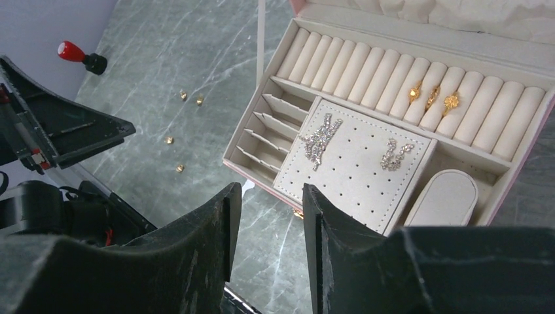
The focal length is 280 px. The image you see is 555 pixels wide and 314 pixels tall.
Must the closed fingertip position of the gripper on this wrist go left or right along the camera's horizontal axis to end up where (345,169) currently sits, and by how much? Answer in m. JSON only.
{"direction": "right", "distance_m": 0.059}

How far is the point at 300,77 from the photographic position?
0.292 meters

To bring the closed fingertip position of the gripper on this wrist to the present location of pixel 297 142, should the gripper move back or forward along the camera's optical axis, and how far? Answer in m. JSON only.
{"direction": "forward", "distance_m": 0.117}

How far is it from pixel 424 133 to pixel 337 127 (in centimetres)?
7.1

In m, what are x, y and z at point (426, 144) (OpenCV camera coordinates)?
(0.112, -0.008, 0.221)

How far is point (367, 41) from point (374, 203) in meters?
0.147

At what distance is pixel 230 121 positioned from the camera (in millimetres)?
411

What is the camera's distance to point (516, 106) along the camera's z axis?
0.675 ft

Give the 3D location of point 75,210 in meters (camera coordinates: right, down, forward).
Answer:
(-0.315, 0.083, 0.427)

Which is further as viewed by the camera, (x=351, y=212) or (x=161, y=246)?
(x=351, y=212)

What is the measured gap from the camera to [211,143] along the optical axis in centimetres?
41.9

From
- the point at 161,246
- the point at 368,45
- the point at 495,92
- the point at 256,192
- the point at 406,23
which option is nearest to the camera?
the point at 161,246

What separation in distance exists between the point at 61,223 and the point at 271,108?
0.340 meters

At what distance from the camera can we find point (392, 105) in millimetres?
246

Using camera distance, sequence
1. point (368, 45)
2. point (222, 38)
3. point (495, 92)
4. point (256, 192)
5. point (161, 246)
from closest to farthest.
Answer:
point (161, 246) → point (495, 92) → point (368, 45) → point (256, 192) → point (222, 38)

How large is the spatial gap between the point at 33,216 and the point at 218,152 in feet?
0.825

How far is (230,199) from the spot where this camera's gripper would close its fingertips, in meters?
0.030

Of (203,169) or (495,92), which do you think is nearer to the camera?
(495,92)

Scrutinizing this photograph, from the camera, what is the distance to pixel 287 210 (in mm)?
345

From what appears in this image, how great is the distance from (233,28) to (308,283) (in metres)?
0.381

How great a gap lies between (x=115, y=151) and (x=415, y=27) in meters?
0.518

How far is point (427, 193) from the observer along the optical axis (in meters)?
0.205

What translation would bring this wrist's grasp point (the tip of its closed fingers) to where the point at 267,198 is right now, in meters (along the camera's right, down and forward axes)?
(-0.014, 0.036, 0.211)

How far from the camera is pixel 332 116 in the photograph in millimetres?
260

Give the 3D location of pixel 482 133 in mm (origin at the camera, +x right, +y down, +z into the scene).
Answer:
(150, -17, 211)

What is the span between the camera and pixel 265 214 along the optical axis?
357mm

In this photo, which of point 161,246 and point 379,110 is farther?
point 379,110
